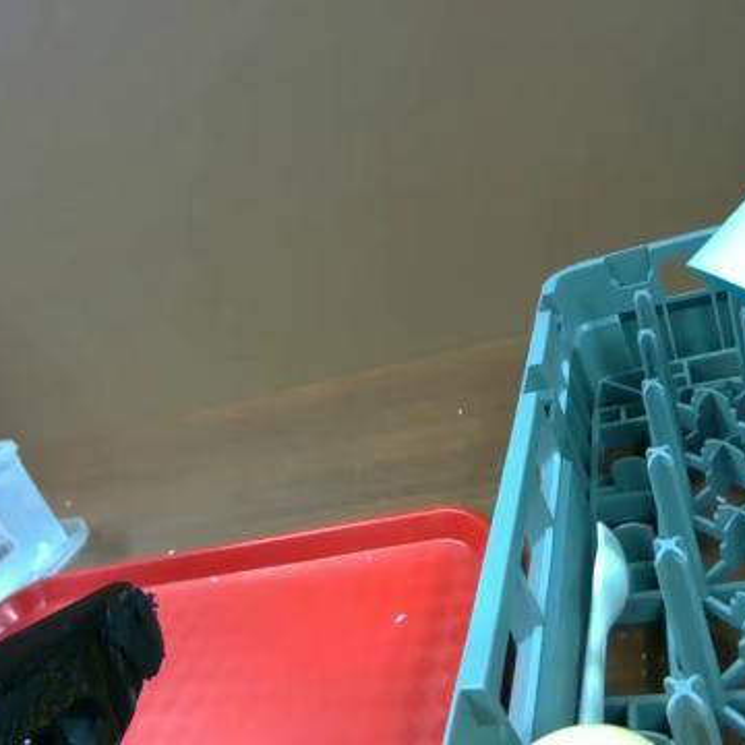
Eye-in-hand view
Q: Which direction along each gripper axis, and how far, to get the fingertips on the red tray at (315, 619) (millimetres)? Answer in a sentence.
A: The gripper-frame move from the fingertips to the red tray at (315, 619) is 88 millimetres to the left, 218 millimetres down and 217 millimetres forward.
Q: gripper pushed 82 millimetres where it points... still short of the white spoon at (609, 559)? Reply YES or NO.
A: YES.
Q: In order to align with the white spoon at (609, 559), should the arm translate left or right? Answer in a sentence.
A: In the photo, the white spoon at (609, 559) is found to the right of the gripper.
